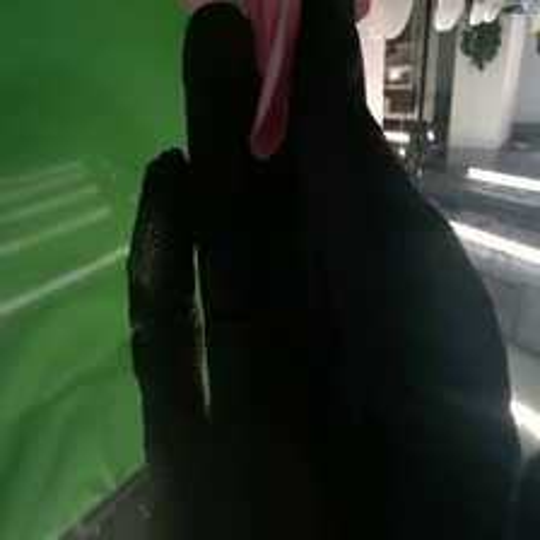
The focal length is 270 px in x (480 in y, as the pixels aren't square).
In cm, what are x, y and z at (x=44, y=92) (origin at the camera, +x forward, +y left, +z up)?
(93.5, 78.9, 34.1)

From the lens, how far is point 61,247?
1.026m

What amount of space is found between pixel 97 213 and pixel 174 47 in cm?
51.0

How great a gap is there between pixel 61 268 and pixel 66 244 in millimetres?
55

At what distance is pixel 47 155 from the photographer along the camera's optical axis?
96.1 cm

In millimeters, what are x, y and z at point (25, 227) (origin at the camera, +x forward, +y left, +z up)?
(947, 867, 80)

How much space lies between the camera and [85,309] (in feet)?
3.642

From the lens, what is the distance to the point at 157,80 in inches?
45.51

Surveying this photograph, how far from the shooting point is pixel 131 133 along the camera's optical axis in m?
1.129

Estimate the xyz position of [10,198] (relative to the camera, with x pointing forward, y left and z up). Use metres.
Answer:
(0.911, 0.882, 0.131)

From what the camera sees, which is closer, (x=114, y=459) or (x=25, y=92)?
(x=25, y=92)

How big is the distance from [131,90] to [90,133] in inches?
7.17

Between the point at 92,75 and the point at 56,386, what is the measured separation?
69.8 cm

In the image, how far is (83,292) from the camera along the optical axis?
1098 mm

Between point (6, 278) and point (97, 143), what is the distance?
39.5 cm

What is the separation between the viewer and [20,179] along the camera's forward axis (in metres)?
0.922

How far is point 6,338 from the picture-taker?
949mm

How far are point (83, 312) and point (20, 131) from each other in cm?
41.7

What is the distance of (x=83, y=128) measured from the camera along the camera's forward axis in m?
1.021

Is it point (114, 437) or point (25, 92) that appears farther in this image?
point (114, 437)
